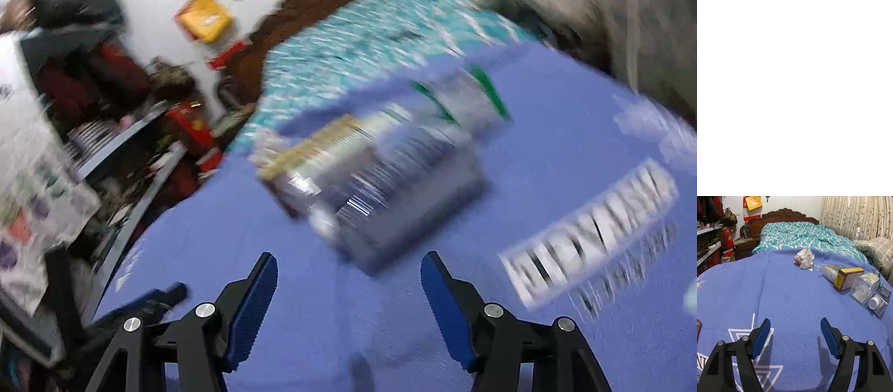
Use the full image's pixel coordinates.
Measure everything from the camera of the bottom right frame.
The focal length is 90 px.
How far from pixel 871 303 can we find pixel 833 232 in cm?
187.5

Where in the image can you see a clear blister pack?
[885, 291]

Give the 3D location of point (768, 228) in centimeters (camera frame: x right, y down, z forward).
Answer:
(-48.9, -121.5, 135.8)

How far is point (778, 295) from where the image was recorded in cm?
20.3

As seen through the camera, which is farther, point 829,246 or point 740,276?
point 829,246

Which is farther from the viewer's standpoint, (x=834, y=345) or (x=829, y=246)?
(x=829, y=246)

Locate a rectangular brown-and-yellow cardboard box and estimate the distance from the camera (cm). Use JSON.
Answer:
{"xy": [848, 278], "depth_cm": 20.9}

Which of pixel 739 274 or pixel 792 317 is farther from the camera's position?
pixel 739 274

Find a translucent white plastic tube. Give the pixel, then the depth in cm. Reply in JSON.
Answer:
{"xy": [829, 271], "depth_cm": 25.0}

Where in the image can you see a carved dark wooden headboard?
[783, 215]

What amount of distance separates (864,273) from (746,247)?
66.88 inches

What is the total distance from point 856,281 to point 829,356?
7.35 inches

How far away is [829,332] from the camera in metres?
0.080

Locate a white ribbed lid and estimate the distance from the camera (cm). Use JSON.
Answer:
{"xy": [874, 302], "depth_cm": 15.8}

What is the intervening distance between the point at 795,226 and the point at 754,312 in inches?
76.62

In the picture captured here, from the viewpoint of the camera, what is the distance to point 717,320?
0.448 feet

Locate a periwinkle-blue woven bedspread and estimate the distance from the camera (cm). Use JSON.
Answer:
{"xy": [783, 294], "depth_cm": 20.9}

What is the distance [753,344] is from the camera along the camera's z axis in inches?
2.51

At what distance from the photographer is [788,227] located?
1.396m

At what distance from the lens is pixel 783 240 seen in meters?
0.779

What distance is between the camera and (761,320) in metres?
0.153

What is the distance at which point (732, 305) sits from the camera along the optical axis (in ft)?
0.562

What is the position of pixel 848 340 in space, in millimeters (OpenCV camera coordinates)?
(46, 40, 62)
